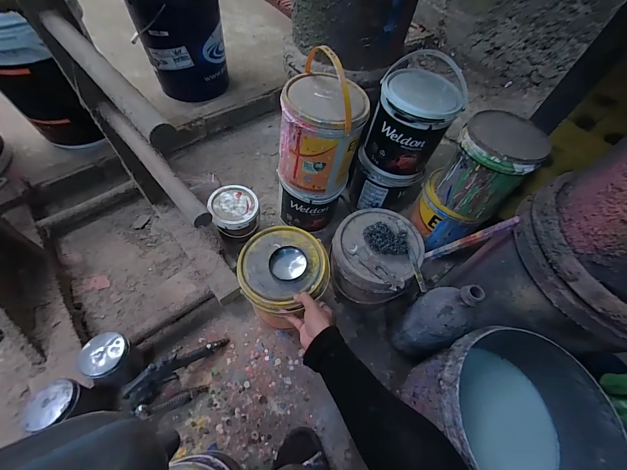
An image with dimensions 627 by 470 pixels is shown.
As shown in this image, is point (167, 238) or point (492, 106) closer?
point (167, 238)

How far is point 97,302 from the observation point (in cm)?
70.6

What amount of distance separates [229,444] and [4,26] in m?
1.03

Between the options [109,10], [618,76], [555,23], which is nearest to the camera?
[618,76]

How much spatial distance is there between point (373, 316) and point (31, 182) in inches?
40.72

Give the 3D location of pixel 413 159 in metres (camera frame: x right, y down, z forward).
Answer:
(0.235, -0.179, 0.672)

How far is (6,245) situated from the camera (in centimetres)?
62.5

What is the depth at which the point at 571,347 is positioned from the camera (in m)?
0.48

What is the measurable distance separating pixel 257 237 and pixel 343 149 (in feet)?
0.84

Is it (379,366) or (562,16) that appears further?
(562,16)

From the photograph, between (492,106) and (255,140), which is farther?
(492,106)

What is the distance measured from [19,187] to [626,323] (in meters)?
1.32

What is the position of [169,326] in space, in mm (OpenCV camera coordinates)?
(-349, 222, 691)

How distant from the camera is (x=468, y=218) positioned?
66.6 cm

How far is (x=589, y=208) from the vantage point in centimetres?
39.1

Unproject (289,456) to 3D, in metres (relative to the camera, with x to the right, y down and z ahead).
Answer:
(-0.046, 0.432, 0.554)

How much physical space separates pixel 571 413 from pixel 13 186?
1.35 m

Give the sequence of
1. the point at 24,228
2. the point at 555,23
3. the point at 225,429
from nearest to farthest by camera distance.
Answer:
the point at 225,429 → the point at 24,228 → the point at 555,23

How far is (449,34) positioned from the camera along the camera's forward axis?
4.846 ft

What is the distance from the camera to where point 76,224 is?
82.3 centimetres

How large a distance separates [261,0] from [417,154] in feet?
5.75

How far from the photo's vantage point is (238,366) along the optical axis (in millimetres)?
655

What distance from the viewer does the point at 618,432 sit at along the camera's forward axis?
1.373ft
